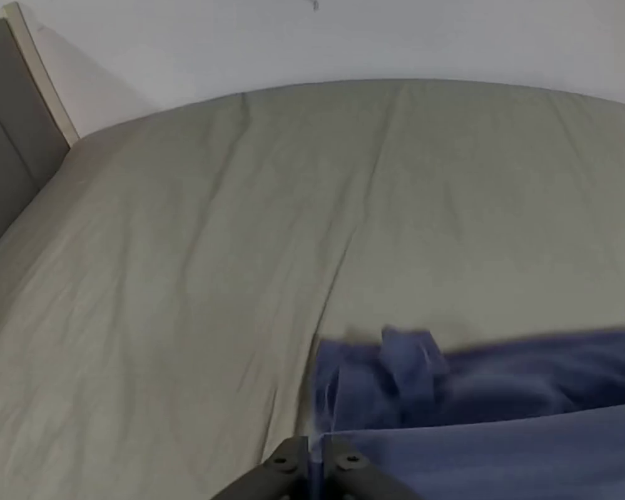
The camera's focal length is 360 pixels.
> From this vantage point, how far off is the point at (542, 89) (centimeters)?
Measured from the camera, the point at (542, 89) is 56.6 centimeters away.
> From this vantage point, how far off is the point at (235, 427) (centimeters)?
Measured from the camera, the point at (235, 427) is 21.4 centimeters away.
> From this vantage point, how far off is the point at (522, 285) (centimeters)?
Measured from the camera, the point at (522, 285) is 26.3 centimeters away.
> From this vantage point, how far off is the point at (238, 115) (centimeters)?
Measured from the camera, the point at (238, 115) is 57.4 centimeters away.
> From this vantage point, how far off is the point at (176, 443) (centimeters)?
Measured from the camera, the point at (176, 443) is 20.9 centimeters away.
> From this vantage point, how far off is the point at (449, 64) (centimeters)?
Measured from the camera, the point at (449, 64) is 59.1 centimeters away.
